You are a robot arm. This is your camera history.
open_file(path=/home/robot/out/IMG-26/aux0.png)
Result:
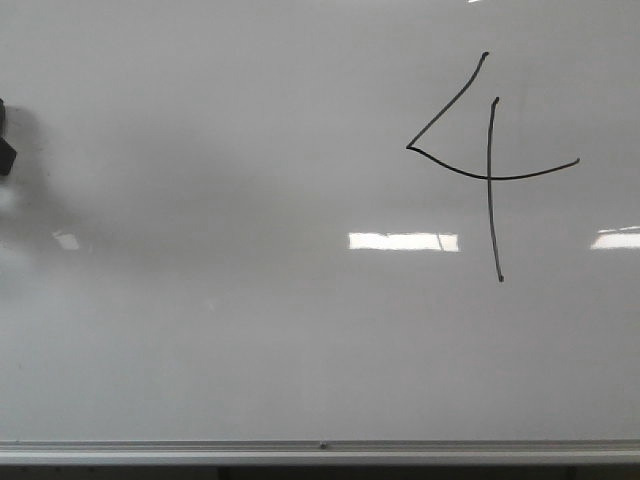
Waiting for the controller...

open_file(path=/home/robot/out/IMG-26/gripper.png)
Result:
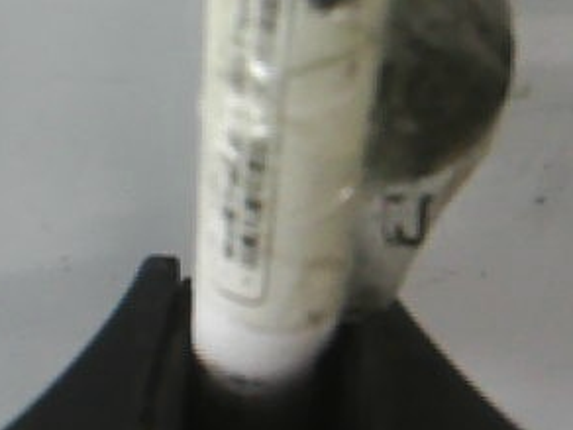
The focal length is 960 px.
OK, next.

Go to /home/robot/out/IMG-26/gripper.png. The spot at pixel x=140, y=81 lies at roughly 0.121 metres from the camera.
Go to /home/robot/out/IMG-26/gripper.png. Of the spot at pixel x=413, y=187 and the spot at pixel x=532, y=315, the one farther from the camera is the spot at pixel x=532, y=315.
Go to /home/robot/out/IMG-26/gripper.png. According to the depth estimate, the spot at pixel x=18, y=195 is 0.127 metres from the camera.
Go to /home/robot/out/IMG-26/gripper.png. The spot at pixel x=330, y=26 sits 0.076 metres from the camera.
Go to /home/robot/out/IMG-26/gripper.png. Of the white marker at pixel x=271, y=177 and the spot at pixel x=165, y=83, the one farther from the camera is the spot at pixel x=165, y=83.
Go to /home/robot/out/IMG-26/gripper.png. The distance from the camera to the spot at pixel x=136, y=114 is 0.123 metres.
